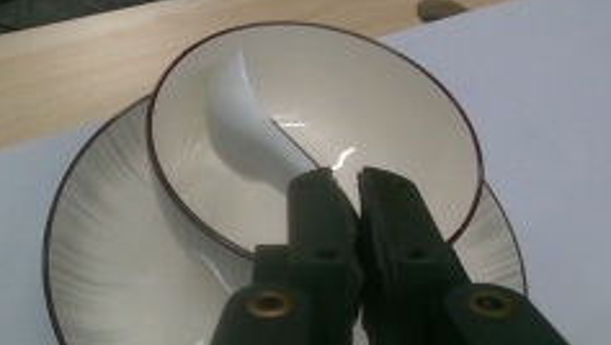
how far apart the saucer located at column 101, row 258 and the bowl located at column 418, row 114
13 cm
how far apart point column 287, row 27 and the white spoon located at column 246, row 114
5 cm
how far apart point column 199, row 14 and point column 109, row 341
24 cm
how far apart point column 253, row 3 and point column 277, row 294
34 cm
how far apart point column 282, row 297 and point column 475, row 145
14 cm
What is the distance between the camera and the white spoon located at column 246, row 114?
19 cm
